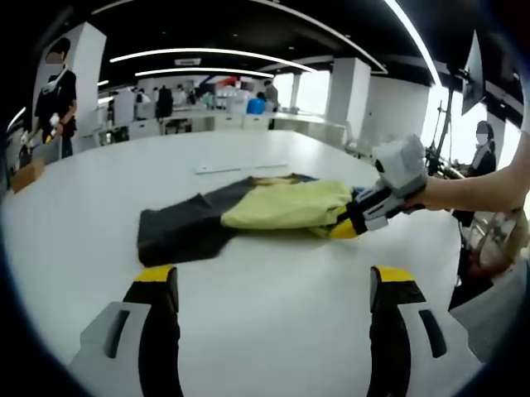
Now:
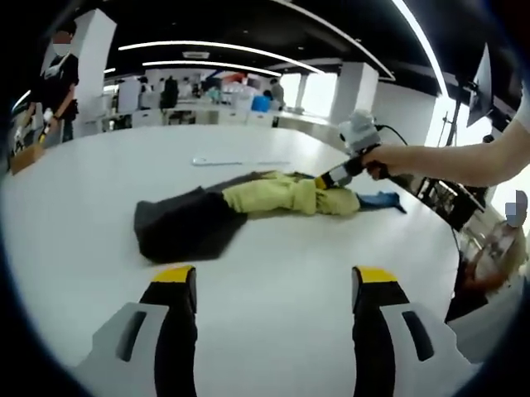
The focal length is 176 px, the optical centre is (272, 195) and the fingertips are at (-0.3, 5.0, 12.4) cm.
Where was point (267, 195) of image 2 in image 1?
[266, 200]
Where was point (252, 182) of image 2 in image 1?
[250, 187]
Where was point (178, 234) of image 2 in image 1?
[180, 240]
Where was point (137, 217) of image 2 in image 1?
[141, 224]
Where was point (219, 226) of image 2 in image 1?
[219, 231]
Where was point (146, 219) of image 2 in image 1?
[149, 227]
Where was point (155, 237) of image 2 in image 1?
[157, 244]
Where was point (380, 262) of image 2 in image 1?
[384, 257]
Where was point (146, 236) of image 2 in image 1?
[149, 242]
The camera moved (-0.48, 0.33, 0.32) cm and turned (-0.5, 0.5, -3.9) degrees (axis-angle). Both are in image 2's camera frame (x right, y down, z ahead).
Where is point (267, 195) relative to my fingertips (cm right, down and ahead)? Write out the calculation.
In image 1: (266, 200)
Lens distortion: small
Without the rotation = (266, 200) rotated by (0.5, -0.5, 3.9) degrees = (264, 198)
Disparity in x = 264 − 267 = -3 px, too small to triangulate
Depth by eye ≈ 28.8 cm
Right of the camera = (x − centre x) × depth ÷ focal length = (267 − 272) × 28.8 ÷ 176 = -0.8 cm
Down from the camera = (y − centre y) × depth ÷ focal length = (195 − 195) × 28.8 ÷ 176 = 0.0 cm
From the fingertips = (right, down, depth) − fingertips = (-0.8, 0.0, 28.8) − (-0.3, 5.0, 12.4) = (-0.5, -5.0, 16.4) cm
Is that point where the fingertips would close? no
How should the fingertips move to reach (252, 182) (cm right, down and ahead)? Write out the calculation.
In image 1: (250, 187)
Lens distortion: small
Without the rotation = (250, 187) rotated by (0.5, -0.5, 3.9) degrees = (249, 184)
Disparity in x = 249 − 252 = -3 px, too small to triangulate
Depth by eye ≈ 29.0 cm
Right of the camera = (x − centre x) × depth ÷ focal length = (252 − 272) × 29.0 ÷ 176 = -3.3 cm
Down from the camera = (y − centre y) × depth ÷ focal length = (182 − 195) × 29.0 ÷ 176 = -2.1 cm
From the fingertips = (right, down, depth) − fingertips = (-3.3, -2.1, 29.0) − (-0.3, 5.0, 12.4) = (-3.0, -7.1, 16.6) cm
Is that point where the fingertips would close? no
